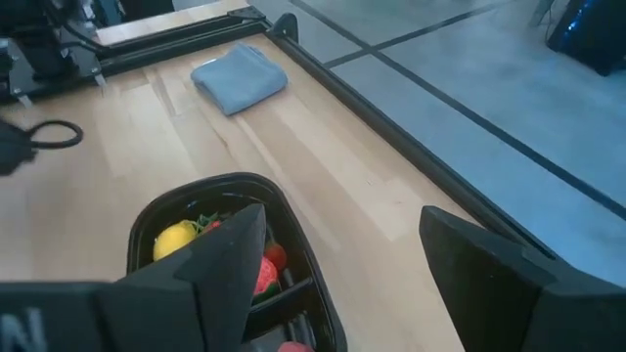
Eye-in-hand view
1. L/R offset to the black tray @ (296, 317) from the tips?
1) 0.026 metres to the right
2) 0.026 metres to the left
2)
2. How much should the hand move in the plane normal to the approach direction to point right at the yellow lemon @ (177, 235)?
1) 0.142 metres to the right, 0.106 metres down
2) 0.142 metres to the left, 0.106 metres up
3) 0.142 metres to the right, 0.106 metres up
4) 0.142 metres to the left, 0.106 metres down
4)
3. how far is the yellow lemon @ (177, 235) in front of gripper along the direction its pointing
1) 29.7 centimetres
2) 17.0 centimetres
2)
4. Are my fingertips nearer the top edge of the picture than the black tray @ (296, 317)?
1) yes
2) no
1)
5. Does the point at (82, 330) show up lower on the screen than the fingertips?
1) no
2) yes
2)
